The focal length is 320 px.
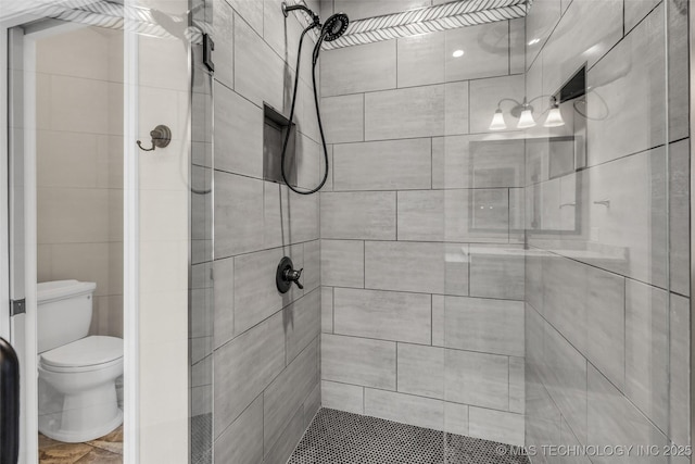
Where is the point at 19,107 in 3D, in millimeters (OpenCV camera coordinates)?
(-594, -226, 576)

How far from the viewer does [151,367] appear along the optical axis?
0.85 m

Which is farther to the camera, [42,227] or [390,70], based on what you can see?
[390,70]

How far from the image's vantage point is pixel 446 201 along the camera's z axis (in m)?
1.50

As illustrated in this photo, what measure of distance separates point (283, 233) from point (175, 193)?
0.60m

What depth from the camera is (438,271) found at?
1.67 m

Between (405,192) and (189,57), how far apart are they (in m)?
1.15

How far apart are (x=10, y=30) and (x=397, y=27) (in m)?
1.62

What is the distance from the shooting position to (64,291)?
66cm

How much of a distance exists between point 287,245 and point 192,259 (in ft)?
1.91

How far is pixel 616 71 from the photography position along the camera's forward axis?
823 mm

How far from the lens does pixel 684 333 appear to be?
2.15 ft

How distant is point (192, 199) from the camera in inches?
35.9

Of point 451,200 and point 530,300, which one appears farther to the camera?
point 451,200

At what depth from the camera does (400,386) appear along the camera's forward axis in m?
1.74

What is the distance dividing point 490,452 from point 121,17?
197 centimetres

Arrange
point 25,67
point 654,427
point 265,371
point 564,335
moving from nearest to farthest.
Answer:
point 25,67, point 654,427, point 564,335, point 265,371

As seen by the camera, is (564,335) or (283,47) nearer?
(564,335)

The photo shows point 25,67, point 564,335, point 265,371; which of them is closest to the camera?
point 25,67

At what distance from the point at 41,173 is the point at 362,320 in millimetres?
1501

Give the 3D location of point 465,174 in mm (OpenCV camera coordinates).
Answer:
(511, -250, 1383)

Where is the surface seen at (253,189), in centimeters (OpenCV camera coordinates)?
(-36, -16, 121)

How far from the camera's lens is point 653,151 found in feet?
2.35
